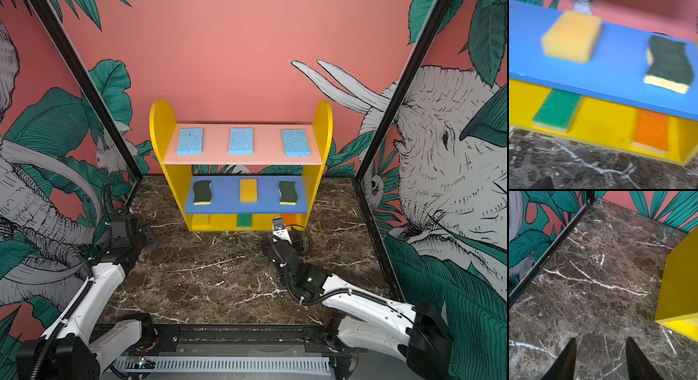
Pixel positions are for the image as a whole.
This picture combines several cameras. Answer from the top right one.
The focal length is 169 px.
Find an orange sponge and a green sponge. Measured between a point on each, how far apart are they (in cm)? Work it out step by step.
Orange sponge: pixel (650, 130), depth ≈ 33.9 cm
Green sponge: pixel (557, 112), depth ≈ 33.2 cm
Offset in the image plane ≈ 18.7 cm
Depth offset = 33.9 − 33.2 = 0.7 cm
Total distance = √(offset in the image plane² + depth offset²) = √(18.7² + 0.7²) = 18.7 cm
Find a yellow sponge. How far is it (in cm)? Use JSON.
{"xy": [572, 36], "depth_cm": 26.0}
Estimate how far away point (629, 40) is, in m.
0.335
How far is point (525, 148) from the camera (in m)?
0.309
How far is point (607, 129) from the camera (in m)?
0.348
